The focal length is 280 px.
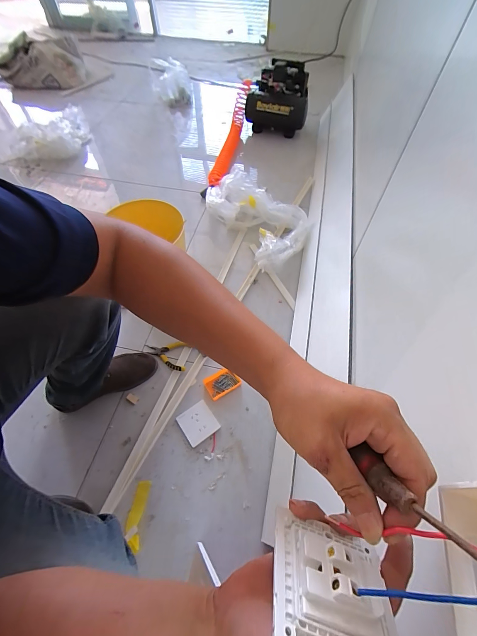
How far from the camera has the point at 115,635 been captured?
8.58 inches

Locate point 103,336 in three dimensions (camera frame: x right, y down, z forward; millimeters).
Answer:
(-209, 28, 437)

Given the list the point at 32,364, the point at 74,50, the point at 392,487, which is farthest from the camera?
the point at 74,50

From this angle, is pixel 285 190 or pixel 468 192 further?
pixel 285 190

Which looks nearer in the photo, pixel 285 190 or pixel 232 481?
pixel 232 481

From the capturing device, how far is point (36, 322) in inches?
15.68

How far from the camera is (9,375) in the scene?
41.1 centimetres

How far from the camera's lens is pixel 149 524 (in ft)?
1.982

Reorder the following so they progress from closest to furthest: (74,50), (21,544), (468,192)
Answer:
(21,544) → (468,192) → (74,50)

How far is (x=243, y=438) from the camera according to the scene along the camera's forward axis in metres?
0.718

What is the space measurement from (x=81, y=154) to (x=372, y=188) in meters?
1.243

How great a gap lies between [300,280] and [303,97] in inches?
37.62

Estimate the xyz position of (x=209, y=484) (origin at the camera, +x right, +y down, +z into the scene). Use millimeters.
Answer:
(-68, 386, 651)

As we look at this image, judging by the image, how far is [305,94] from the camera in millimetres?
1313

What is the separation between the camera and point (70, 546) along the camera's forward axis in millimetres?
338

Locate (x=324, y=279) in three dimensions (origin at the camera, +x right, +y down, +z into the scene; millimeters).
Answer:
(265, -119, 861)

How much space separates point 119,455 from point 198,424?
19.6 centimetres

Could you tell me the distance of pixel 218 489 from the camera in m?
0.646

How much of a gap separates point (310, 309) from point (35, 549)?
30.90 inches

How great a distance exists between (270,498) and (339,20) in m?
2.013

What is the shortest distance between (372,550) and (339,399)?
133mm

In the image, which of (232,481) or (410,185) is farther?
(410,185)

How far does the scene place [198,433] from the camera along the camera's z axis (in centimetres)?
70.3
